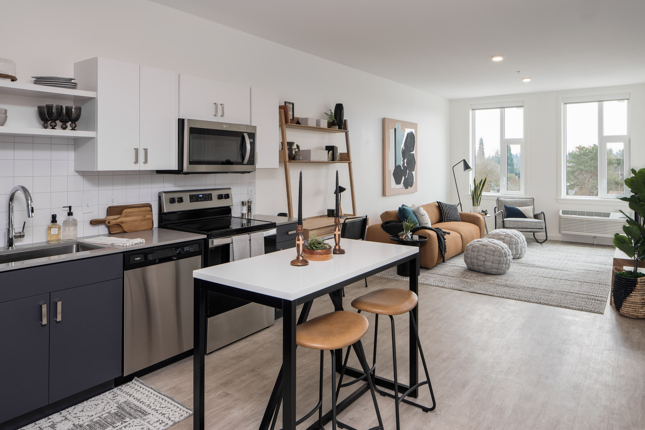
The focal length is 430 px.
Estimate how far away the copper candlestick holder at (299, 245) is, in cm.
215.2
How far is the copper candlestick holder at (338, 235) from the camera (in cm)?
243.8
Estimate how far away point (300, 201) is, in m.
2.012
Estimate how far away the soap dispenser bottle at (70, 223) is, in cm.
281.6
